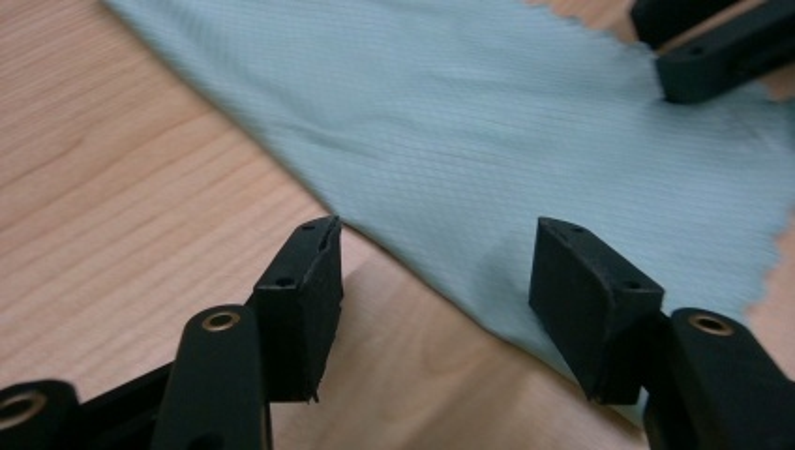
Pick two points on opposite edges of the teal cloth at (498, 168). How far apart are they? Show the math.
True span ≈ 22.6 cm
Endpoints: (143, 38), (768, 268)
Span in pixels = sqrt((768 - 143)^2 + (268 - 38)^2) = 666 px
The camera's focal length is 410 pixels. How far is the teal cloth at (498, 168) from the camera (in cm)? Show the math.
Distance from the camera = focal length * true span / span in pixels = 410 * 22.6 / 666 = 13.9 cm
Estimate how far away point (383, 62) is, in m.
0.153
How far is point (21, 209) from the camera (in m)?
0.120
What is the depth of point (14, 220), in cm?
11.9
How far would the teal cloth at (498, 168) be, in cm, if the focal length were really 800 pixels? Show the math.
Distance from the camera = focal length * true span / span in pixels = 800 * 22.6 / 666 = 27.1 cm
